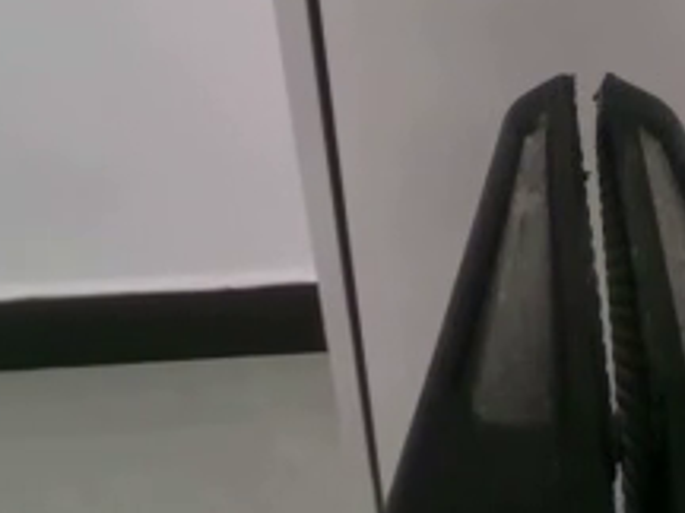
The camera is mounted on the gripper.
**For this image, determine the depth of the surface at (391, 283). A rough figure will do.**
33 centimetres.

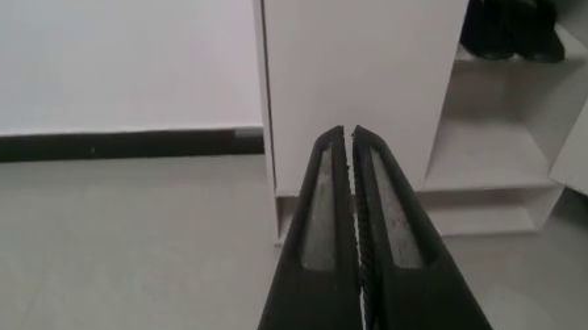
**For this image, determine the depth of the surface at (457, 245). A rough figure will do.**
74 centimetres.

